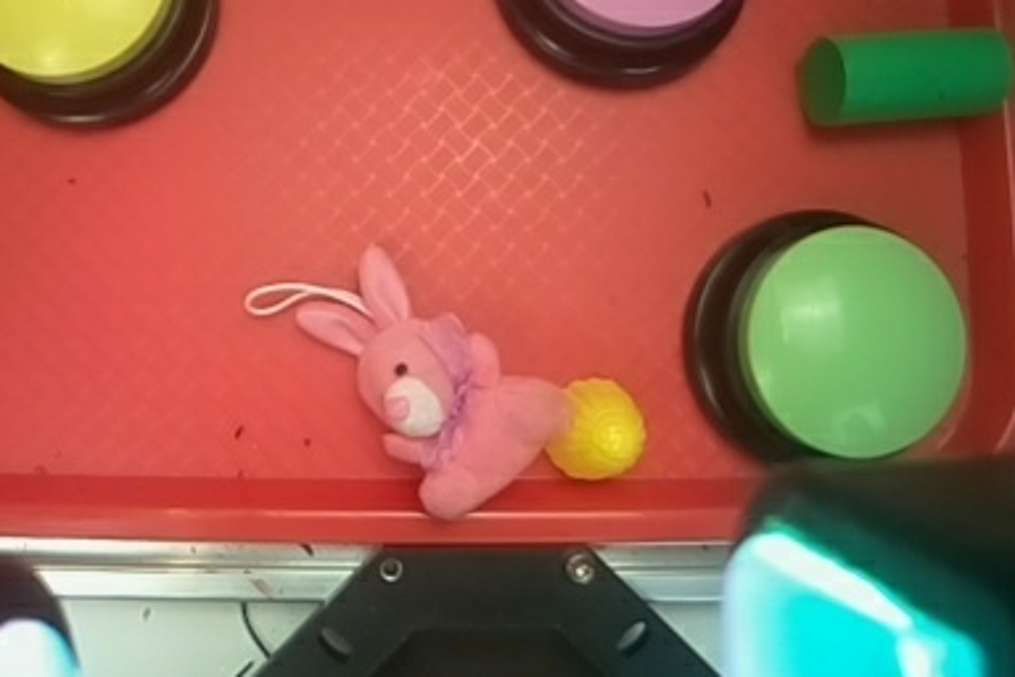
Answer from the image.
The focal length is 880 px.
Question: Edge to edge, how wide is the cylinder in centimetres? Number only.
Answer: 2.9

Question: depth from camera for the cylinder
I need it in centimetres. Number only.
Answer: 27.6

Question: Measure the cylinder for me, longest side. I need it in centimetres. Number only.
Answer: 7.0

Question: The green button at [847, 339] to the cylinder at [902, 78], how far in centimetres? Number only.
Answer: 9.0

